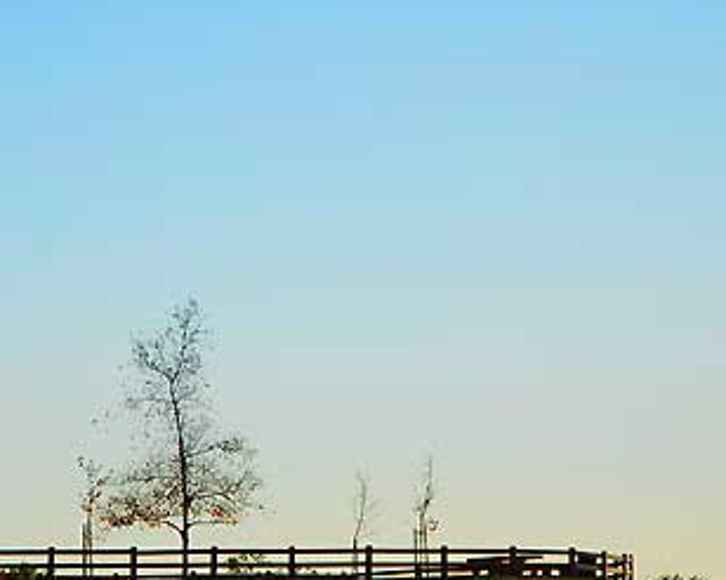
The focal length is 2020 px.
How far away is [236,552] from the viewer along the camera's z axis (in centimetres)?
6383

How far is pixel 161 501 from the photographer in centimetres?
7940

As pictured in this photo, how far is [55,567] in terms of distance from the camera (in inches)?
2406

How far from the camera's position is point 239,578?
6145 centimetres

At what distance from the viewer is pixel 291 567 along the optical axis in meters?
64.6
